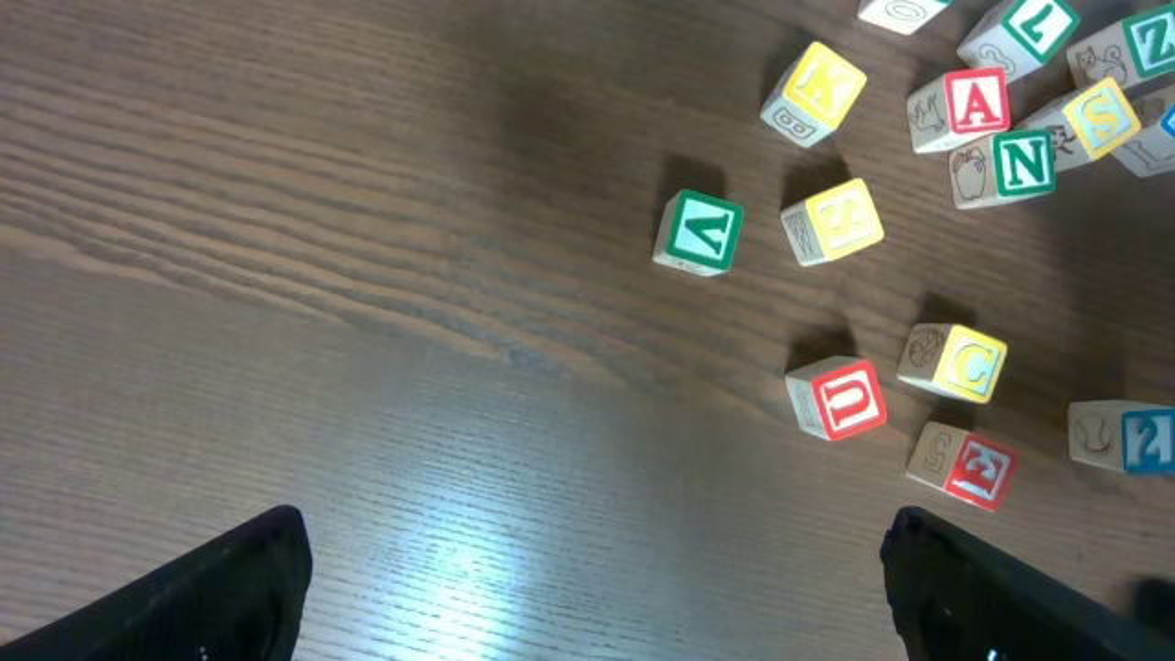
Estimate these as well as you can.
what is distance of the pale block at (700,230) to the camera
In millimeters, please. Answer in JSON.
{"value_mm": 263}
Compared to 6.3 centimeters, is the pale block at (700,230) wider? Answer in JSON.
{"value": false}
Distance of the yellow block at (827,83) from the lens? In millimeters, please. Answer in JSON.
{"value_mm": 266}
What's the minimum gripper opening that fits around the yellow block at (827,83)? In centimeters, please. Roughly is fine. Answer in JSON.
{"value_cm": 3}
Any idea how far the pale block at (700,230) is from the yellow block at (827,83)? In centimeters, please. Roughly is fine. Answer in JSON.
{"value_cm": 9}
